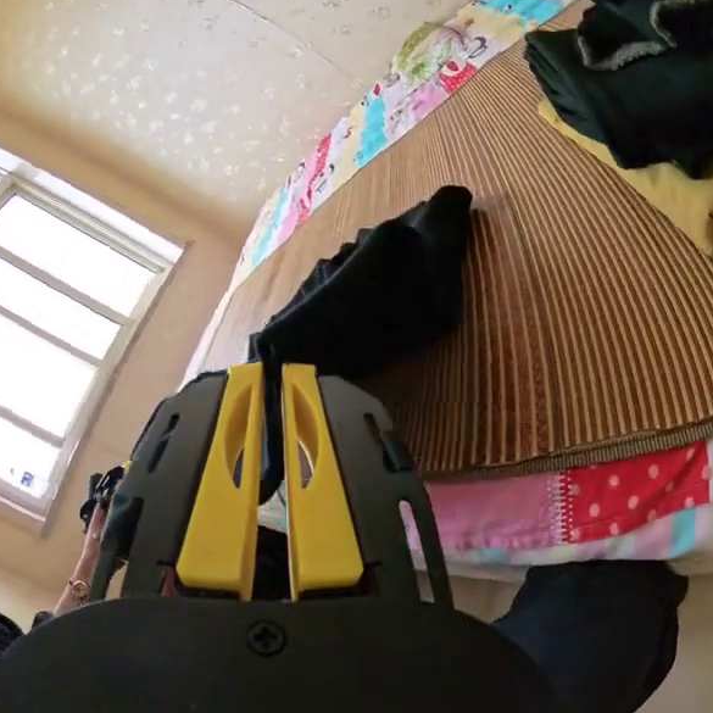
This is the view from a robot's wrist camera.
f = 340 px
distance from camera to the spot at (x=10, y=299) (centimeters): 119.9
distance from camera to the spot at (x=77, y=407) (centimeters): 130.4
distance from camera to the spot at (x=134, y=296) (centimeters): 169.5
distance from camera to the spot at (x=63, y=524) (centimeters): 105.0
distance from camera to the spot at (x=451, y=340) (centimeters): 32.8
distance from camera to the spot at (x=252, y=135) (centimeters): 142.5
